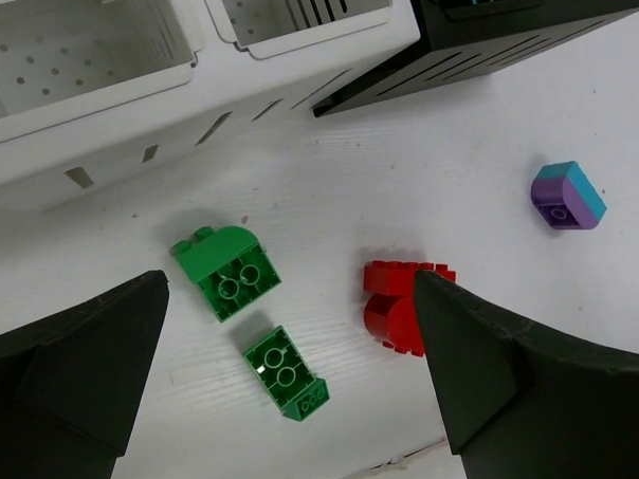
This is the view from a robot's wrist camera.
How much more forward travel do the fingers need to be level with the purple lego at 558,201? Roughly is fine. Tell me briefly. Looks like 18 cm.
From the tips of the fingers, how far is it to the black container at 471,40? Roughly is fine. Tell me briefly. Approximately 15 cm.
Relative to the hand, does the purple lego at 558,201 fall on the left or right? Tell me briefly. I'm going with right.
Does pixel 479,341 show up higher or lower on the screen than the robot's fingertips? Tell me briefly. Pixel 479,341 is lower in the photo.
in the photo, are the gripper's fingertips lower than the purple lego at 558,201 Yes.
